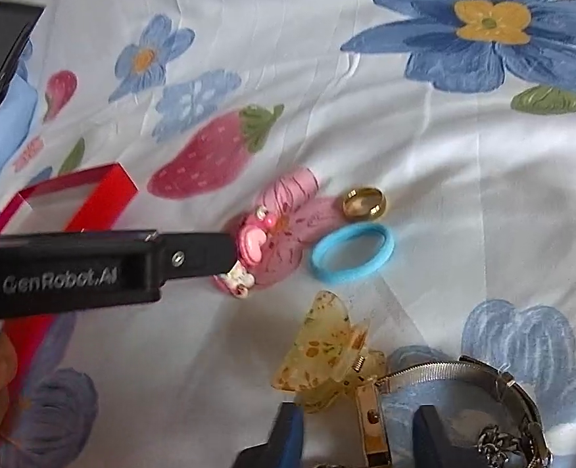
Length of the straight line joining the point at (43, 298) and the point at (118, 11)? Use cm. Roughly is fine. 56
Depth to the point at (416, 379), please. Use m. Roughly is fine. 0.13
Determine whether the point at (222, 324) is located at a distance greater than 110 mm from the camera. Yep
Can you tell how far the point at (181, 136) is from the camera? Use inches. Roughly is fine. 15
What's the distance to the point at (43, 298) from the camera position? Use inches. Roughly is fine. 4
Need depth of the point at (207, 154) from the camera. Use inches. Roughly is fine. 13
